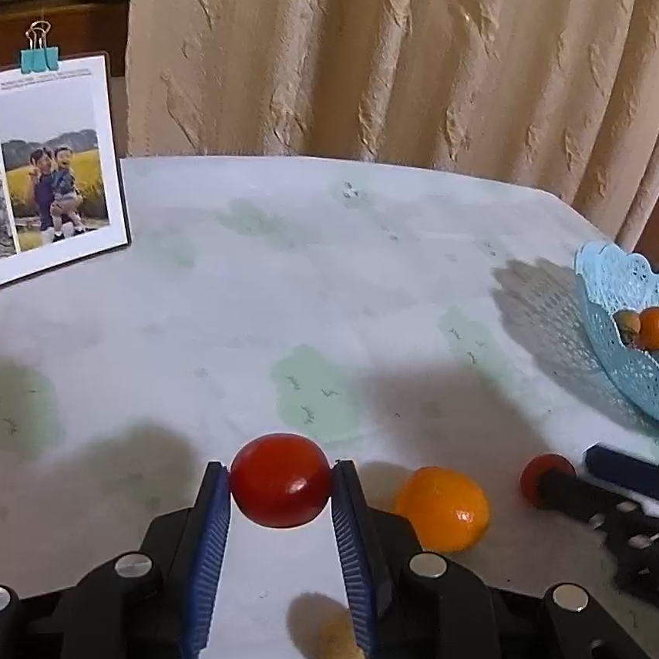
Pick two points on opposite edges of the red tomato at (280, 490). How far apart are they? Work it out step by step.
Actual span ≈ 2.5 cm
Opposite edges: (280, 433), (280, 527)
Span in pixels = 527 - 433 = 94 px
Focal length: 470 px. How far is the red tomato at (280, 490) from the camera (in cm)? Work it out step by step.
Distance from the camera = focal length * actual span / span in pixels = 470 * 2.5 / 94 = 12.5 cm
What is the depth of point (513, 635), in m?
0.060
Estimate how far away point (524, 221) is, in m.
0.480
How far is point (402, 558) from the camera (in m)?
0.080
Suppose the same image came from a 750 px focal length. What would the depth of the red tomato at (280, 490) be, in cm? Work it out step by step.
Distance from the camera = focal length * actual span / span in pixels = 750 * 2.5 / 94 = 19.9 cm
